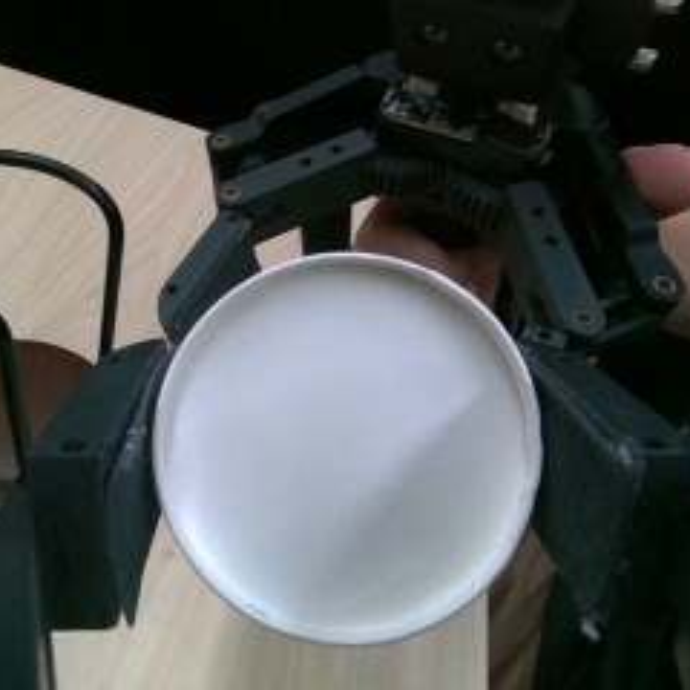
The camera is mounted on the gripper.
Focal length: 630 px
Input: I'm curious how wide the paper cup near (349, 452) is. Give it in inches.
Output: Looks like 2.0 in.
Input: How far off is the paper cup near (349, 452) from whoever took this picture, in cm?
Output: Approximately 8.5 cm.
